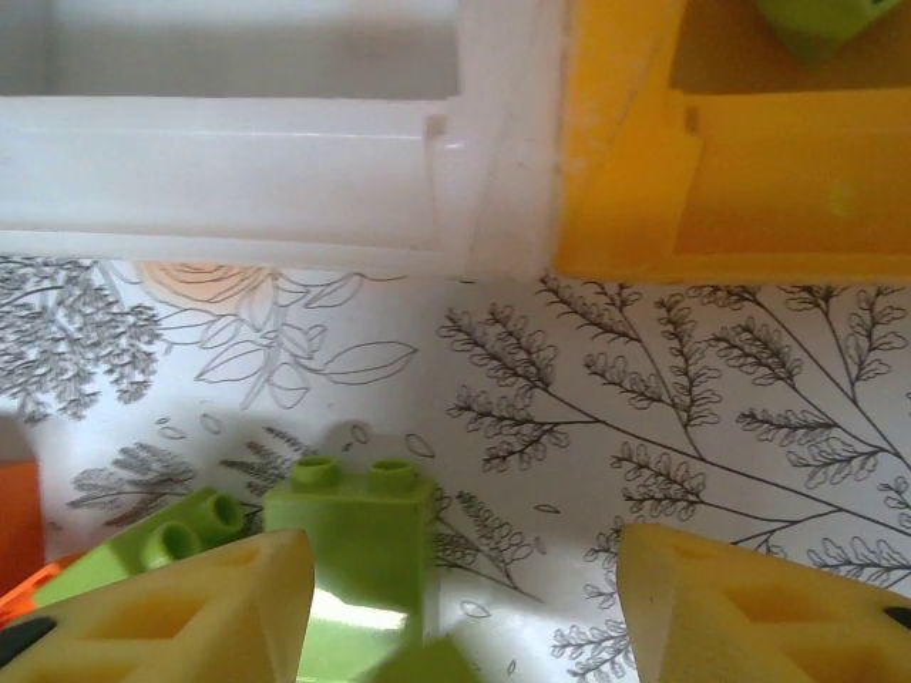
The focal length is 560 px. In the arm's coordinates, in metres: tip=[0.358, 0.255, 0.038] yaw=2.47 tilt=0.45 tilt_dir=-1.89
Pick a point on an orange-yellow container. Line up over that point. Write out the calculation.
Orange-yellow container: pixel (722, 160)
Going straight down, the gripper lands at: (483, 509)
Error right in the picture ~ 0.036 m
Error up in the picture ~ 0.056 m
Picture right, in the arm's axes = (cos(yaw), sin(yaw)) = (cos(2.47), sin(2.47)) = (-0.783, 0.622)
Picture up, in the arm's axes = (-sin(yaw), cos(yaw)) = (-0.622, -0.783)
Move = error right * picture right + error up * picture up = 0.036 * (-0.783, 0.622) + 0.056 * (-0.622, -0.783) = (-0.063, -0.021) m
Goal = tip + move = (0.358, 0.255) + (-0.063, -0.021) = (0.295, 0.234) m
Length of the move = sqrt((-0.063)**2 + (-0.021)**2) = 0.066 m
Lined up before moving (within 0.02 m)? 0.066 >= 0.02, so no
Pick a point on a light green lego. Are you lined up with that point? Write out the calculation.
Light green lego: pixel (204, 520)
Going straight down, the gripper lands at: (483, 509)
Error right in the picture ~ -0.054 m
Error up in the picture ~ 0.000 m
Picture right, in the arm's axes = (cos(yaw), sin(yaw)) = (cos(2.47), sin(2.47)) = (-0.783, 0.622)
Picture up, in the arm's axes = (-sin(yaw), cos(yaw)) = (-0.622, -0.783)
Move = error right * picture right + error up * picture up = -0.054 * (-0.783, 0.622) + 0.000 * (-0.622, -0.783) = (0.042, -0.034) m
Goal = tip + move = (0.358, 0.255) + (0.042, -0.034) = (0.400, 0.221) m
Length of the move = sqrt(0.042**2 + (-0.034)**2) = 0.054 m
Lined up (within 0.02 m)? 0.054 >= 0.02, so no
